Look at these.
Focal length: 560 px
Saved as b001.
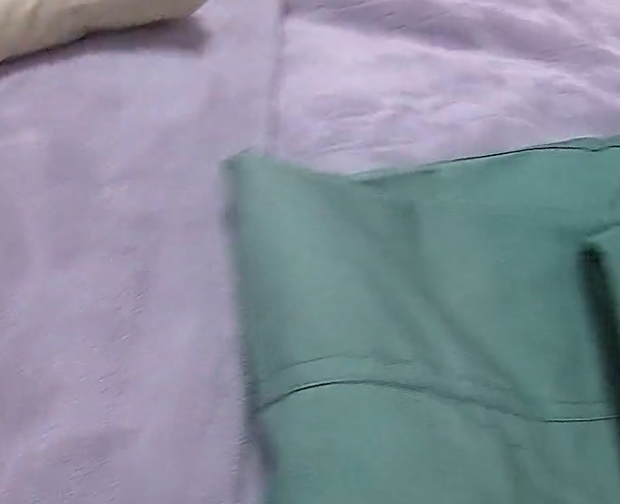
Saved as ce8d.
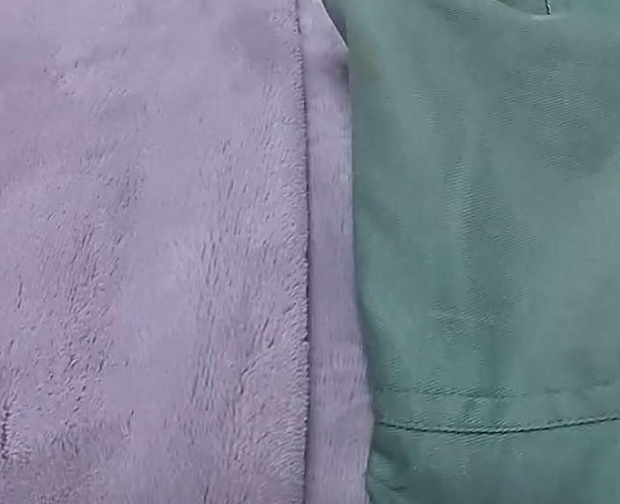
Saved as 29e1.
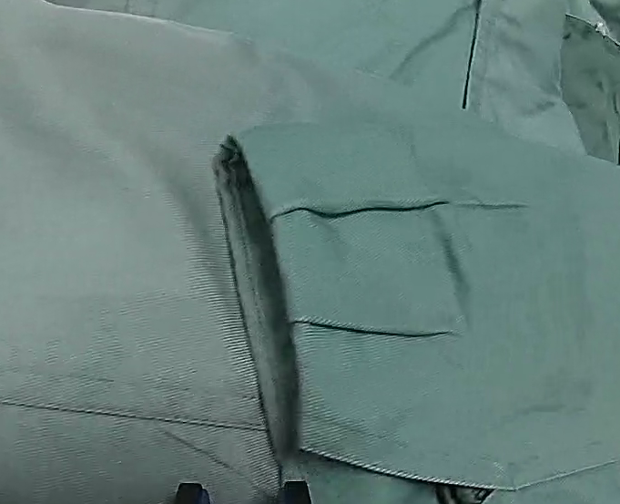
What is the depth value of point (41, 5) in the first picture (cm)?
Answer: 23.1
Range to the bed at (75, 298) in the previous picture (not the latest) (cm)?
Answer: 12.0
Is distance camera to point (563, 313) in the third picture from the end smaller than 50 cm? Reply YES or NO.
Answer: YES
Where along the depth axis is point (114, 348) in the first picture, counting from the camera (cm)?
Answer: 18.8
